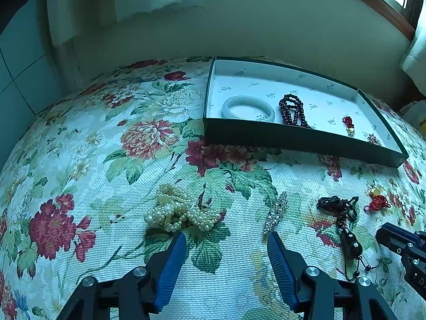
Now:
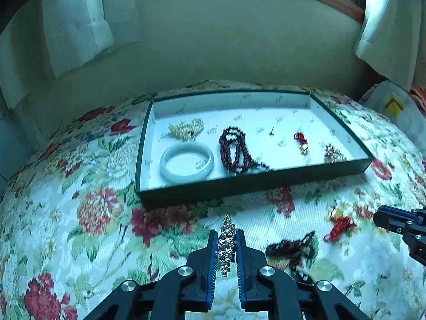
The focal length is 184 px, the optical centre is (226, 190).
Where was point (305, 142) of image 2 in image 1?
[352, 126]
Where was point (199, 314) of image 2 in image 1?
[248, 253]
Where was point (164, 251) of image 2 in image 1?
[220, 183]
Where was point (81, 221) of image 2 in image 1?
[125, 145]
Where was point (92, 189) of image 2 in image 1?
[143, 120]
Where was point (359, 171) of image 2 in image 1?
[393, 166]
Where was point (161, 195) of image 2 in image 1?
[228, 129]
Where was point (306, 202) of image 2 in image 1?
[351, 174]
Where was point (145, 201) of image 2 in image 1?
[211, 131]
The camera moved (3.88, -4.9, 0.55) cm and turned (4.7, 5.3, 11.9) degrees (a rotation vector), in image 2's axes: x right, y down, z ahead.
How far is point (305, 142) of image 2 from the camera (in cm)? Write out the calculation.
In image 1: (352, 126)
Lens distortion: too large to triangulate
Depth by eye ≈ 26.5 cm
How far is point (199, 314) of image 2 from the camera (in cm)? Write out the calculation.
In image 1: (248, 253)
Lens distortion: too large to triangulate
Depth by eye ≈ 13.1 cm
